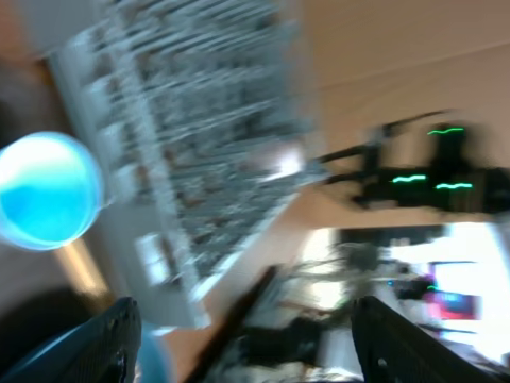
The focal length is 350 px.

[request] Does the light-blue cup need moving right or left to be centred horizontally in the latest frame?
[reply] right
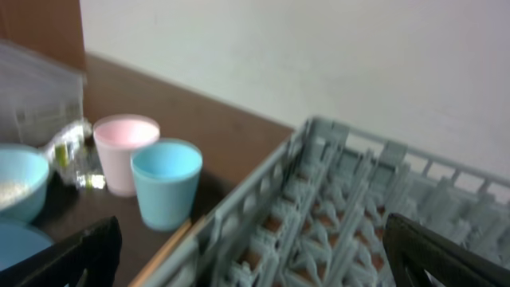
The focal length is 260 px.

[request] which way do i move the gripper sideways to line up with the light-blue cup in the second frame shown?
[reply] left
